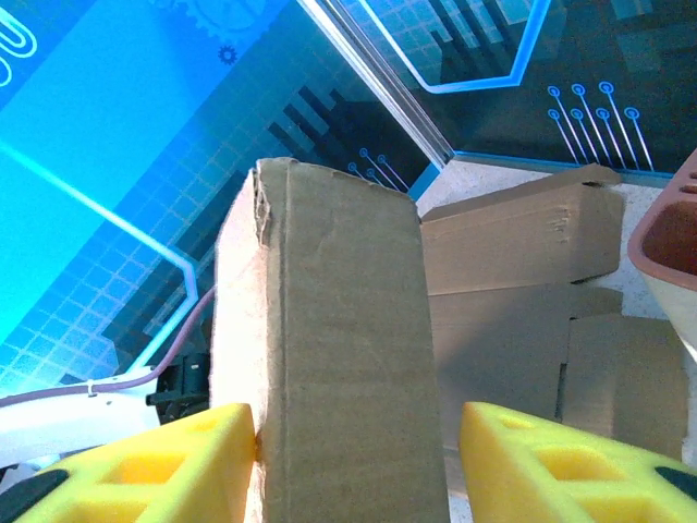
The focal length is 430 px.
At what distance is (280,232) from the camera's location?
10.2cm

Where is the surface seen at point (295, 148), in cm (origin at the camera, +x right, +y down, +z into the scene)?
(-10.1, -21.6, 78.8)

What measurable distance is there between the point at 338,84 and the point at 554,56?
15.68 inches

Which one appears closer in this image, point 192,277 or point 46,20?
point 46,20

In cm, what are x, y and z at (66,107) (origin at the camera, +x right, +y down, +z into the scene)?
(-42.1, -23.6, 62.7)

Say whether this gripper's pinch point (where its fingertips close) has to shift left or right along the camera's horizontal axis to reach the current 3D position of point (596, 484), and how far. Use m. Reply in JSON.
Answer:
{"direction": "right", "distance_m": 0.033}

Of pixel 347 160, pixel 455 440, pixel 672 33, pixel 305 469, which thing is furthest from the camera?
pixel 347 160

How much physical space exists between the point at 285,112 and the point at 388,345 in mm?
729

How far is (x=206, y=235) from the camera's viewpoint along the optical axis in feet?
2.517

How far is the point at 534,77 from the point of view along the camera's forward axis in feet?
1.818

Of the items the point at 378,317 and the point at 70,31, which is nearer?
the point at 378,317

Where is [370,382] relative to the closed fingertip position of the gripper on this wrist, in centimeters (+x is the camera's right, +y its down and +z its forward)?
(0.4, -0.7, 0.8)

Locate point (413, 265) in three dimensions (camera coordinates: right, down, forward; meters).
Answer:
(0.018, 0.000, 0.119)

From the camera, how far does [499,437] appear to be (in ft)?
0.237

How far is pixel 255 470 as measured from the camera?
0.091 metres

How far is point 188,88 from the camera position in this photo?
0.686 m

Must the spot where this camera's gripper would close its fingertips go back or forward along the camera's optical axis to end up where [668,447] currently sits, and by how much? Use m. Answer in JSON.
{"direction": "forward", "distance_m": 0.264}

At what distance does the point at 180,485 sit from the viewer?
0.198 feet

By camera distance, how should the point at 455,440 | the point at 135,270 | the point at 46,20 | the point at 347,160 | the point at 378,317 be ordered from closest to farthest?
the point at 378,317 → the point at 455,440 → the point at 46,20 → the point at 135,270 → the point at 347,160

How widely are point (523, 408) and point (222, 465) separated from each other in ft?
1.492

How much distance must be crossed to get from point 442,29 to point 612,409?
524 millimetres

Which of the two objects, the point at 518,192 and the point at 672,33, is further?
the point at 518,192

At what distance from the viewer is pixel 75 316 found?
0.716 metres

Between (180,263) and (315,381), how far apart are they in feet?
2.399

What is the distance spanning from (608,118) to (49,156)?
2.561 ft

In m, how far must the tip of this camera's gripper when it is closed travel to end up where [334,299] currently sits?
0.029

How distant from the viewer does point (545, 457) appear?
0.070 metres
